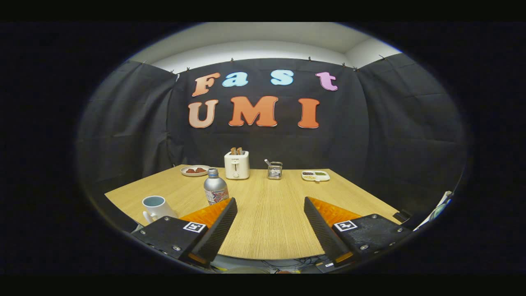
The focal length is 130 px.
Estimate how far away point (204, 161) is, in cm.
113.0
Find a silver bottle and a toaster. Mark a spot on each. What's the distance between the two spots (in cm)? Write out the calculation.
Silver bottle: pixel (215, 187), depth ≈ 36.0 cm
Toaster: pixel (236, 164), depth ≈ 76.3 cm
Offset in the image plane ≈ 3.8 cm
Depth offset = 76.3 − 36.0 = 40.3 cm
Straight-line distance = √(offset in the image plane² + depth offset²) = √(3.8² + 40.3²) = 40.5 cm
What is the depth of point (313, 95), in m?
0.949
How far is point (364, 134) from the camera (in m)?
0.929
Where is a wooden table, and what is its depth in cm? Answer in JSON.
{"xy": [271, 222], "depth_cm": 36.8}
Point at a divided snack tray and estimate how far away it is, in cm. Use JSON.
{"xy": [316, 176], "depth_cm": 78.1}
